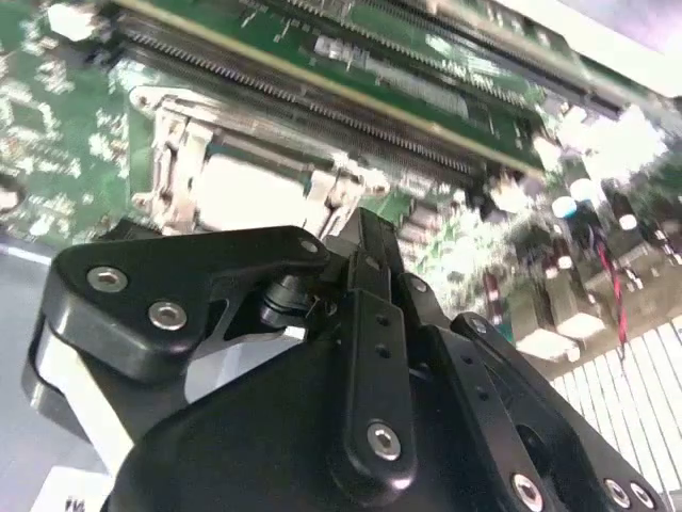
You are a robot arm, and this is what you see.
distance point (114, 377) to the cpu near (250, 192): 4.6 inches
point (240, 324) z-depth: 4.1 inches
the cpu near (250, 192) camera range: 6.9 inches
